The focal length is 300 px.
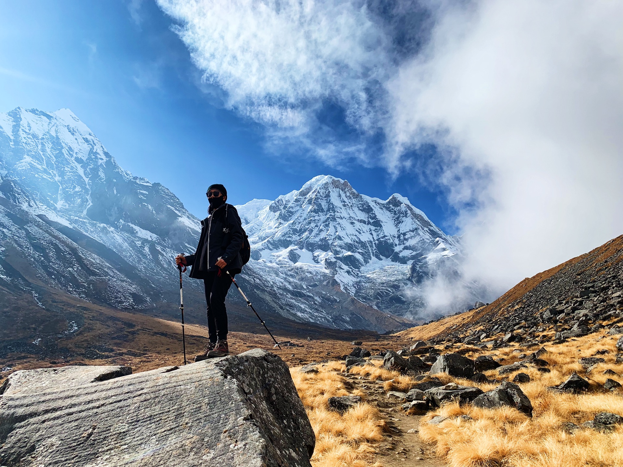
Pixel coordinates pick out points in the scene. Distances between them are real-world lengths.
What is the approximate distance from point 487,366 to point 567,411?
6.84 metres

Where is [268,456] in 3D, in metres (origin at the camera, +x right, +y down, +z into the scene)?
(-0.38, 1.98, 2.70)

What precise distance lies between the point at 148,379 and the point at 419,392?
336 inches

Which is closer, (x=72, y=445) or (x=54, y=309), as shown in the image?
(x=72, y=445)

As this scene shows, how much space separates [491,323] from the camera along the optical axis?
3628cm

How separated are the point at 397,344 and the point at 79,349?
67716mm

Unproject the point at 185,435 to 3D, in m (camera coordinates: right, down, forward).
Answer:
(-1.22, 1.97, 2.96)

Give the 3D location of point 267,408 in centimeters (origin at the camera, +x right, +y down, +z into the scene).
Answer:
(-57, 225, 391)

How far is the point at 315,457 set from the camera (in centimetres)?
551

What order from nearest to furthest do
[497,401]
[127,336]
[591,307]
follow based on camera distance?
[497,401]
[591,307]
[127,336]

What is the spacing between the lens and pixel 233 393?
3.42 m

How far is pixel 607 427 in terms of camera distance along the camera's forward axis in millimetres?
5625

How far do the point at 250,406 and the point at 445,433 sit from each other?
515cm

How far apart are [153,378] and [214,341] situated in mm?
2203

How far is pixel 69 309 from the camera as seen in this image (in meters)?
76.4

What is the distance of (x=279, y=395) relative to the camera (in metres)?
4.54

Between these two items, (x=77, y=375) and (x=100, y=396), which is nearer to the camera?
(x=100, y=396)

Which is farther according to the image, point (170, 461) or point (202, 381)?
point (202, 381)

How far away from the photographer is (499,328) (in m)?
30.1

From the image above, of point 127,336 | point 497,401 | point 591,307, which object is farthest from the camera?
point 127,336

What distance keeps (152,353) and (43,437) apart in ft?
203

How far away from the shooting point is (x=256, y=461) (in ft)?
8.44

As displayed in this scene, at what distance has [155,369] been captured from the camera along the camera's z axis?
4.47 metres
